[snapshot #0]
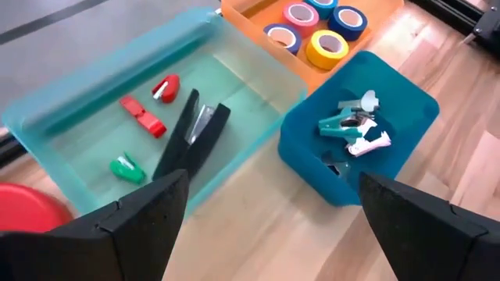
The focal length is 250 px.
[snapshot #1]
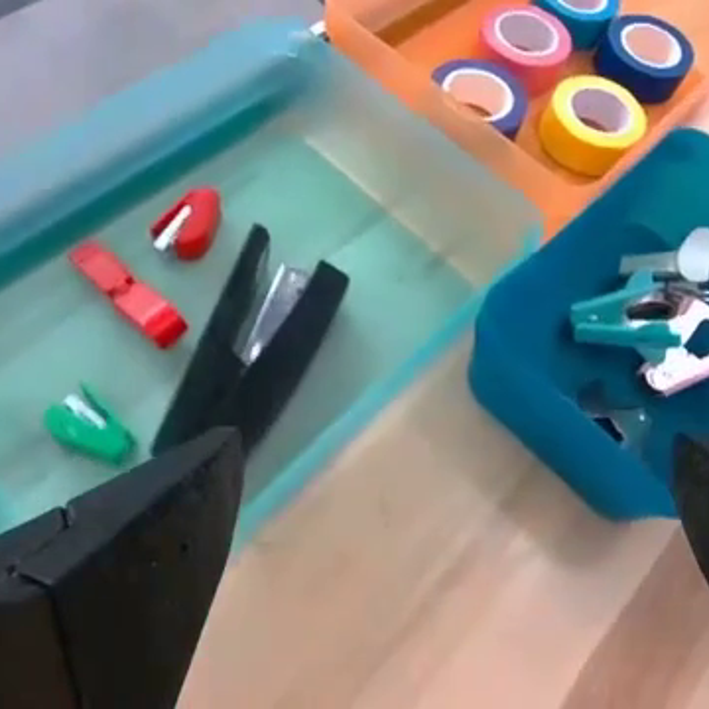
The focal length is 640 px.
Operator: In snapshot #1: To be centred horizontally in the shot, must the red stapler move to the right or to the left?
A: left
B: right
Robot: B
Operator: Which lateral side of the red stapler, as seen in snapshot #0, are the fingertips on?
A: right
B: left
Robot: A
